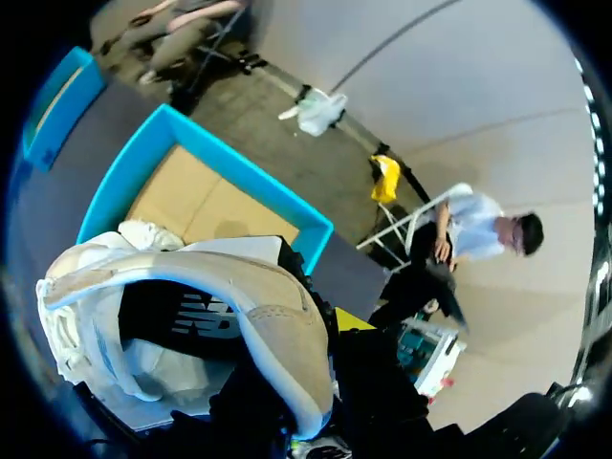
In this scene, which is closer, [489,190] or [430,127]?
[430,127]

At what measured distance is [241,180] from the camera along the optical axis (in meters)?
0.342

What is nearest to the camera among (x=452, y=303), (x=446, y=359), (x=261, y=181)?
(x=261, y=181)

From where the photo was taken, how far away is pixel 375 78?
0.959 meters

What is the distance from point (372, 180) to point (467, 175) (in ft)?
2.780

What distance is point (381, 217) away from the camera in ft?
5.361

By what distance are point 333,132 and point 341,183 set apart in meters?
0.425

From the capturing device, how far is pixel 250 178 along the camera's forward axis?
313mm

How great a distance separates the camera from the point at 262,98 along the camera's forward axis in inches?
46.05

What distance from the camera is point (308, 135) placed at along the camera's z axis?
1332 mm

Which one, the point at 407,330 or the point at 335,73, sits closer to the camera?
the point at 335,73

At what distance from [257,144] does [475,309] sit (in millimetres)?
2311

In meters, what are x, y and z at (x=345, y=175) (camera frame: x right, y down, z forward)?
(0.195, -0.452, 1.471)

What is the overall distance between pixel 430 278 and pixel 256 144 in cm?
124.8

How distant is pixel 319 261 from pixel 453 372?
1692mm

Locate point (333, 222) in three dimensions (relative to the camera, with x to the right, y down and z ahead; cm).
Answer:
(9.4, -9.0, 140.6)

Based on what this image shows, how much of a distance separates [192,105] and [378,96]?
4.108 feet

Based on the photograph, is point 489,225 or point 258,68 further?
point 258,68

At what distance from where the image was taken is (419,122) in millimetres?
1145

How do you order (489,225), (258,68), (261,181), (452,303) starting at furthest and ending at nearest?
1. (258,68)
2. (489,225)
3. (452,303)
4. (261,181)

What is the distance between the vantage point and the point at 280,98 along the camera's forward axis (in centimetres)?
123.5

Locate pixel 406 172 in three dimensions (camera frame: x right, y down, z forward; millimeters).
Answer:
(823, -593, 1719)

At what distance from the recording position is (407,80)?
2.835 ft
